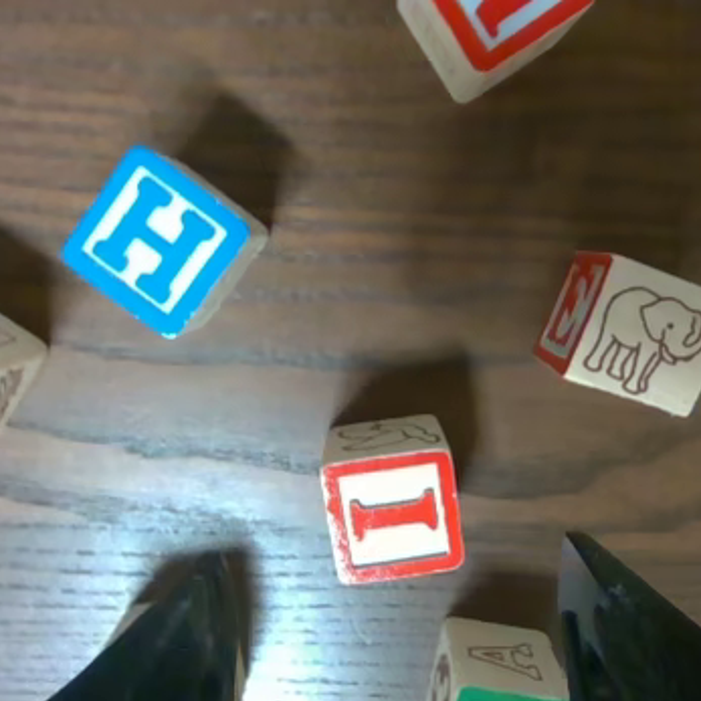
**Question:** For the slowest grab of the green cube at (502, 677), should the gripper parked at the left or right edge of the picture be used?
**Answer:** left

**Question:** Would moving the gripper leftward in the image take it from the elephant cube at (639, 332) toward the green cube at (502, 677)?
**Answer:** yes

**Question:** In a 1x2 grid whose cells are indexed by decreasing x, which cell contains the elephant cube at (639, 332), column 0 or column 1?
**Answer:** column 0

